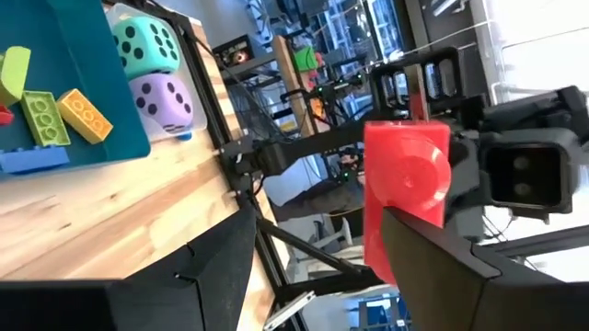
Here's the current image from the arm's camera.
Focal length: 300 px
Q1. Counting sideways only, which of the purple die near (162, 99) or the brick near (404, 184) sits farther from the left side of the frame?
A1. the brick

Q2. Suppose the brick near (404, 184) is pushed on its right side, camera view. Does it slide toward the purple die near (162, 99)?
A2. yes

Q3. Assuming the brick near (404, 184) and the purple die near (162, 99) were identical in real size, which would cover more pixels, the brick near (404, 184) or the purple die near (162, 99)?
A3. the brick

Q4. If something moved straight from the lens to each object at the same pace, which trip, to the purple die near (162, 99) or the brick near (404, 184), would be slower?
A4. the purple die

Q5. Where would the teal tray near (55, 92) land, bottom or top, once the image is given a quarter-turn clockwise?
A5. top

